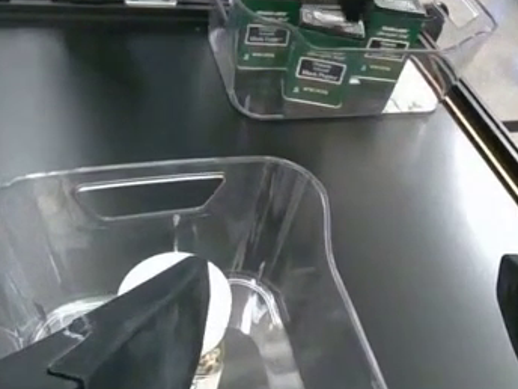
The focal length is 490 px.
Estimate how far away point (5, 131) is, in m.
0.370
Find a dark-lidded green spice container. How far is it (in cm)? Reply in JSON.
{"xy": [319, 67], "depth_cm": 42.4}
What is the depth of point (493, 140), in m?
0.509
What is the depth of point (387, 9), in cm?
47.5
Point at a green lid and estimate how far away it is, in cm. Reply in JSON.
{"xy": [324, 18], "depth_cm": 44.2}
